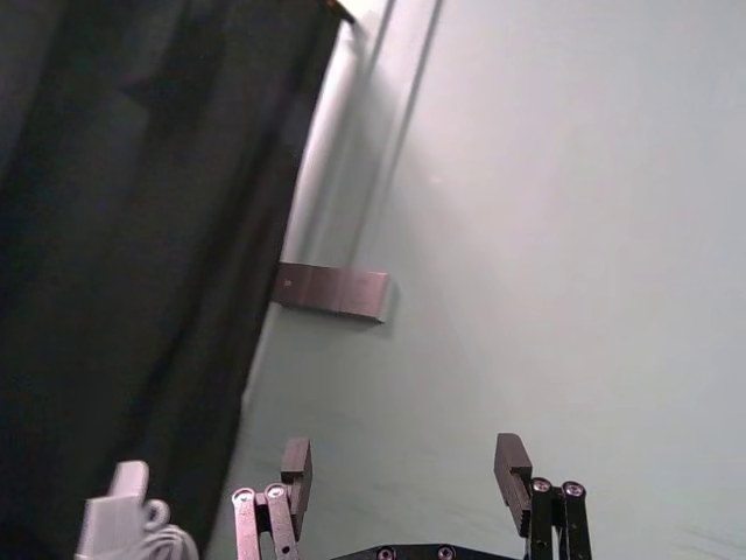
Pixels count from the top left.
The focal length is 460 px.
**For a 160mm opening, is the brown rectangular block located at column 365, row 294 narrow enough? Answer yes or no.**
Yes.

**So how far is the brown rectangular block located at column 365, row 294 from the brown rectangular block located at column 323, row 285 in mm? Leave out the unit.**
97

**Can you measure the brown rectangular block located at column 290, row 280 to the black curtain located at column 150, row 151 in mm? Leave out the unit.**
346

